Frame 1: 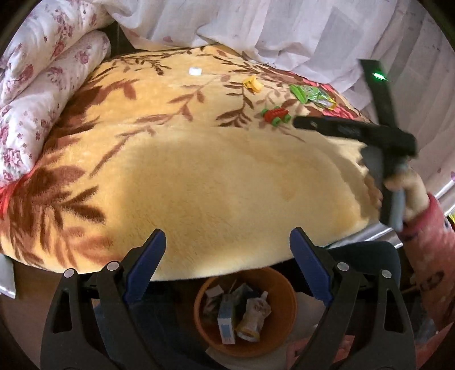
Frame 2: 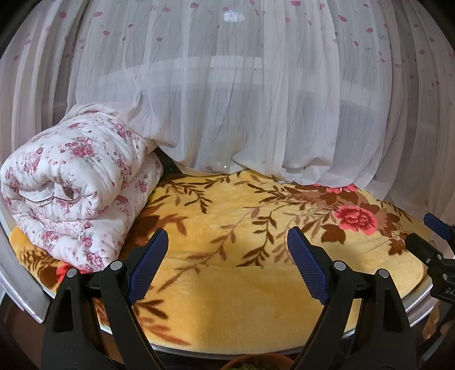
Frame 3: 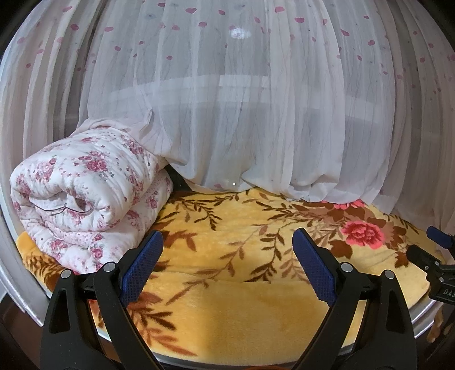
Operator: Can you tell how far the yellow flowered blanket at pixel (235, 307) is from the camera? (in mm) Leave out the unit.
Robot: 273
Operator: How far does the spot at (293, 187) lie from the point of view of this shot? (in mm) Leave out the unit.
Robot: 732
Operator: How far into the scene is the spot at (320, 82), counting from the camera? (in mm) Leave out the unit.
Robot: 565
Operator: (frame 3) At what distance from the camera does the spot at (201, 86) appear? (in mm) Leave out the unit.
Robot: 554
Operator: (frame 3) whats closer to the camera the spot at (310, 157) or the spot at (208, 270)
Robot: spot at (208, 270)
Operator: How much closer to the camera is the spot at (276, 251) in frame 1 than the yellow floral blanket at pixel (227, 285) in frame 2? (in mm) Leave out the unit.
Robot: 128
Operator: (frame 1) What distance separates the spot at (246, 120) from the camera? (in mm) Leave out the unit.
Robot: 298
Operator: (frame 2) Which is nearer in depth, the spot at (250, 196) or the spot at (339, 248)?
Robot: spot at (339, 248)
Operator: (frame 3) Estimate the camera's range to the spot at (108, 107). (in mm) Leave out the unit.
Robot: 563
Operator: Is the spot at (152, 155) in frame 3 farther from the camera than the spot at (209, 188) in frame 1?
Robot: Yes.
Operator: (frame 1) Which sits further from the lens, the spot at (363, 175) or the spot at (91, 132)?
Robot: spot at (363, 175)
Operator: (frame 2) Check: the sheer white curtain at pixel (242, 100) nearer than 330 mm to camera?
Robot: No.
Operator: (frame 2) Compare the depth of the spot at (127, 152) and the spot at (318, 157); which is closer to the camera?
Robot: spot at (127, 152)
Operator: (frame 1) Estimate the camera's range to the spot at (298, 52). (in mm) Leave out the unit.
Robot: 491
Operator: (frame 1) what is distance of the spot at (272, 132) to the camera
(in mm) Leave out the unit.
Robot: 285
